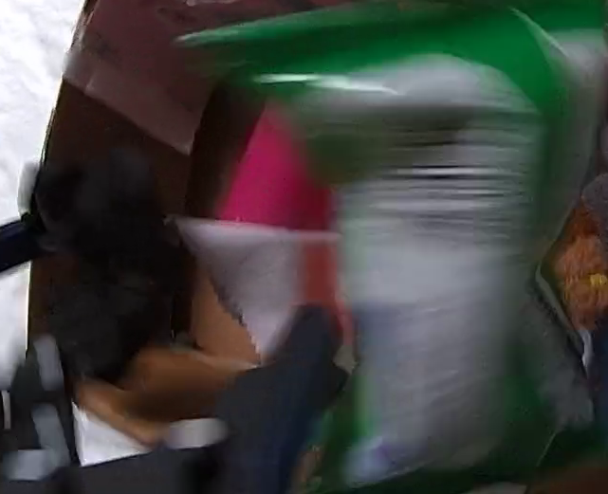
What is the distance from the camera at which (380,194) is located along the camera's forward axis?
87mm

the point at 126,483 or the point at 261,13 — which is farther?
the point at 261,13

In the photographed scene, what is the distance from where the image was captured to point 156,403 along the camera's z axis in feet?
0.759

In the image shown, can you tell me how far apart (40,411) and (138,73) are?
0.176 metres

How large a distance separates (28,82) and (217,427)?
0.429 meters

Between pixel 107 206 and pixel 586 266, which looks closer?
pixel 586 266

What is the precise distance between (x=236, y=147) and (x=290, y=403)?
0.224 metres

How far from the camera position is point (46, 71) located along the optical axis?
1.346ft

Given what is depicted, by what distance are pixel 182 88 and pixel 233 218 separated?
0.329 ft

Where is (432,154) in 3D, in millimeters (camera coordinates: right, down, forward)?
(18, -13, 82)

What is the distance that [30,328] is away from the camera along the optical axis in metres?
0.245

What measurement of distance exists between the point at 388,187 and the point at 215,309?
0.739 ft

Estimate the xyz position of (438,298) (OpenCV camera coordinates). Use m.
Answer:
(0.020, 0.008, 0.085)

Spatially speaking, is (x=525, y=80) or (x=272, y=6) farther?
(x=272, y=6)

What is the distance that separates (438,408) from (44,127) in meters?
0.403

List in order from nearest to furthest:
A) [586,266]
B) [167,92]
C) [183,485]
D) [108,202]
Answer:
[183,485]
[586,266]
[108,202]
[167,92]

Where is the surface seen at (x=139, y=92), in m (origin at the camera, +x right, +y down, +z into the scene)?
(-0.081, -0.070, 0.264)

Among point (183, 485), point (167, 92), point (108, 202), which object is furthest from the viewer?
point (167, 92)

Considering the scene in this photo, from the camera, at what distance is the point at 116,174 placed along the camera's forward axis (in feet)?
0.633

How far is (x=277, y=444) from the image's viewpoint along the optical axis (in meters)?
0.078

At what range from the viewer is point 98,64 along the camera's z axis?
24.2 centimetres

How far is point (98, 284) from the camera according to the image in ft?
0.672

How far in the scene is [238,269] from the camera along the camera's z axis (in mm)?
208
